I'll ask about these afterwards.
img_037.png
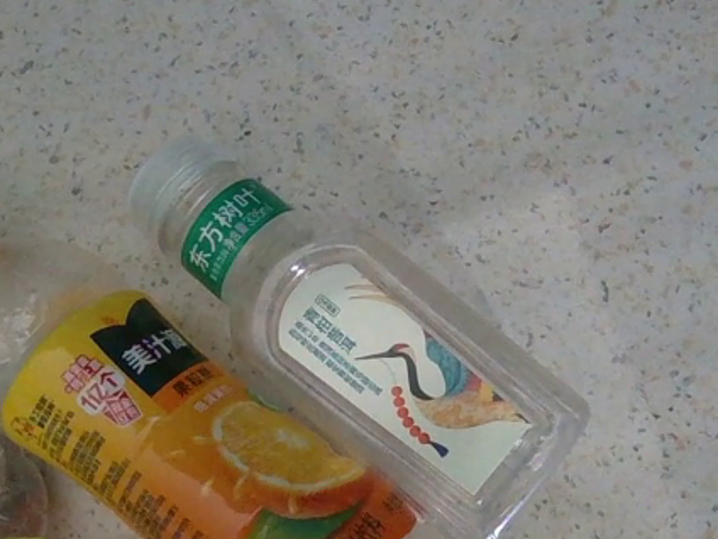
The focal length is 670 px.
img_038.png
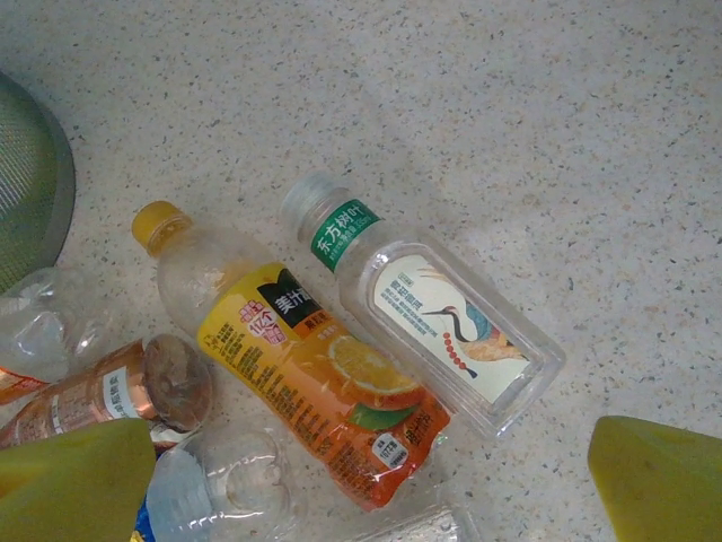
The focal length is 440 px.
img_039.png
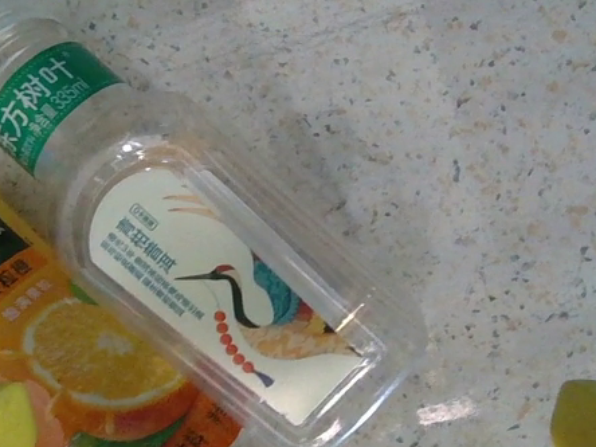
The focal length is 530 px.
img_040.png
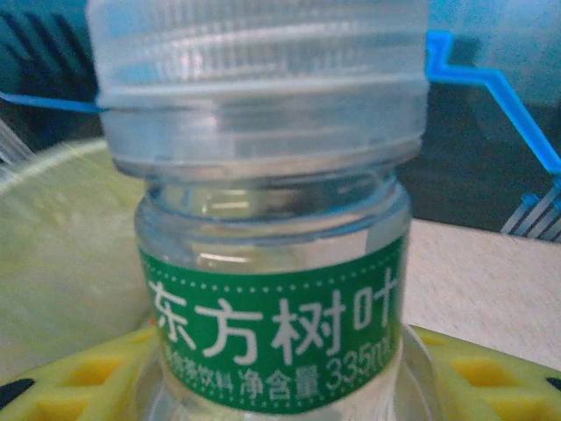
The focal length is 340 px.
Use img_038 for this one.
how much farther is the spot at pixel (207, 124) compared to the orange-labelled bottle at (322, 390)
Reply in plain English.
By about 0.103 meters.
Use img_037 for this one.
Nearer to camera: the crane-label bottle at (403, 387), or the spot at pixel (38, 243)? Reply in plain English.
Pretty sure it's the crane-label bottle at (403, 387).
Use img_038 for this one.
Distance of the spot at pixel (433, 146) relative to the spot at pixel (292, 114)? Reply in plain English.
Best guess: 0.098 meters.
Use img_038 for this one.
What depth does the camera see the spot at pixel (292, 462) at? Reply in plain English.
Approximately 0.257 meters.
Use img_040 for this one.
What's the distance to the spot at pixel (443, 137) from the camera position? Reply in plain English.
Roughly 0.411 meters from the viewpoint.
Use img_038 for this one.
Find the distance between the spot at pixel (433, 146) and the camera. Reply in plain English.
Close to 0.282 meters.
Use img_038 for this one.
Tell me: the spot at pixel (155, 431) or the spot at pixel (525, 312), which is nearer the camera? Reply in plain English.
The spot at pixel (155, 431) is nearer the lens.
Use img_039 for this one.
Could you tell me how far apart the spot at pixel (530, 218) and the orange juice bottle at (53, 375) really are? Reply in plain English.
It comes to 0.162 meters.
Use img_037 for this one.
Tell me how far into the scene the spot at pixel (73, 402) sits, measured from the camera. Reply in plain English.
Close to 0.195 meters.
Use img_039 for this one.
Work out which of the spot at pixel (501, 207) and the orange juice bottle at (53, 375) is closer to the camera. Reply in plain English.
The nearer one is the orange juice bottle at (53, 375).
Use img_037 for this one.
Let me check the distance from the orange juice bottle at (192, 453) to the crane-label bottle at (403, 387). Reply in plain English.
roughly 0.064 meters
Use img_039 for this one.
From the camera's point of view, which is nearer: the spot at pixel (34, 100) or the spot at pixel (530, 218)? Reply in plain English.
That's the spot at pixel (34, 100).
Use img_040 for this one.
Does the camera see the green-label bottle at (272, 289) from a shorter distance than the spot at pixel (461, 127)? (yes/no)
yes
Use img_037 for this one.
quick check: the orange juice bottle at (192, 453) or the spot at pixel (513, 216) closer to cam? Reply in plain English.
Pretty sure it's the orange juice bottle at (192, 453).
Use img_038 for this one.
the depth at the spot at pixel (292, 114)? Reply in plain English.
The camera is 0.299 meters from the spot at pixel (292, 114).
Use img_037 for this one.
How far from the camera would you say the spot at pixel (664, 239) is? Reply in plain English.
That's 0.243 meters.
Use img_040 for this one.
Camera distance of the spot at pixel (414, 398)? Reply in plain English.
It's roughly 0.073 meters from the lens.
